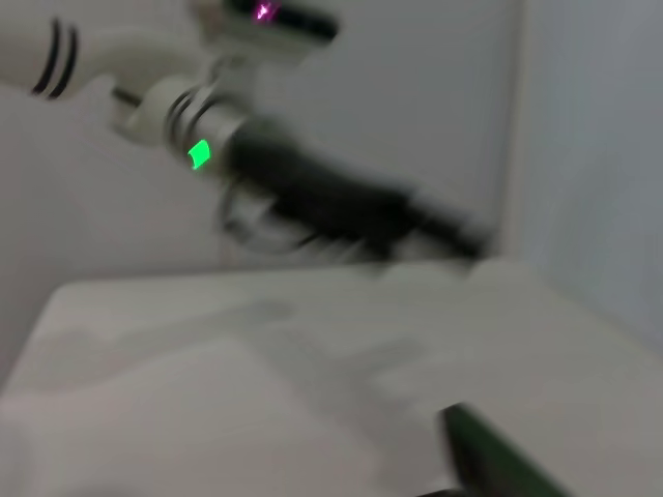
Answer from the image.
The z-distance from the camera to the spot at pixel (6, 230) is 785 mm.
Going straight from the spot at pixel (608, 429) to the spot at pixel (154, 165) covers 596 mm.
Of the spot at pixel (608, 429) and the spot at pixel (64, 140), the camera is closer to the spot at pixel (608, 429).
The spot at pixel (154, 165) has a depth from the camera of 803 mm.
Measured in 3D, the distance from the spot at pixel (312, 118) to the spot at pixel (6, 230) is 409 mm.
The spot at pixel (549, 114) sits 857 mm from the camera.
